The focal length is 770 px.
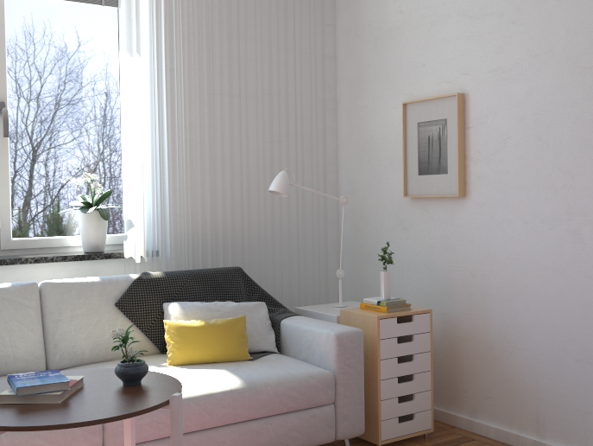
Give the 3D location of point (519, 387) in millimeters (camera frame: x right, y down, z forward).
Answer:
(1063, 785, 3610)

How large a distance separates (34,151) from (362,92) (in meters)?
1.88

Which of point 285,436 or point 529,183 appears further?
point 529,183

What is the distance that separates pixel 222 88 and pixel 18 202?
123 cm

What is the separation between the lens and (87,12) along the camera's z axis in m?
4.20

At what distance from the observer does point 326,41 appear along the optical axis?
15.5ft

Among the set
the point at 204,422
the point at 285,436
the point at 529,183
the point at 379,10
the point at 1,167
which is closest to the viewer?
the point at 204,422

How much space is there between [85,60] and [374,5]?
5.45 ft

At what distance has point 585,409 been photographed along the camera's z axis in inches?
130

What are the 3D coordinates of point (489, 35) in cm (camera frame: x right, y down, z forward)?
(94, -92, 370)

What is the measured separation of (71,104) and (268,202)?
1.20 m

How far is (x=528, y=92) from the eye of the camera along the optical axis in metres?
3.51

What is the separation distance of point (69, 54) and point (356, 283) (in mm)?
2092

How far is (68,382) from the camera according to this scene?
207cm

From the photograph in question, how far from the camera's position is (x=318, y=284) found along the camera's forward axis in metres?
4.63

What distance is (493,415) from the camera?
3.76 m

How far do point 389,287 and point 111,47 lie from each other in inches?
79.7

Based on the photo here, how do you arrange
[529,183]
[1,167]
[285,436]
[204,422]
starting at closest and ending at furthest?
1. [204,422]
2. [285,436]
3. [529,183]
4. [1,167]

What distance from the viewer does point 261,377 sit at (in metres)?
3.27

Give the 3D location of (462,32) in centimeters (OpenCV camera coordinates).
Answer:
(84, -97, 385)

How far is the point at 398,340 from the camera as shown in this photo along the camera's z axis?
3957 mm

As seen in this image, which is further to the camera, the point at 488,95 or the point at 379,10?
the point at 379,10
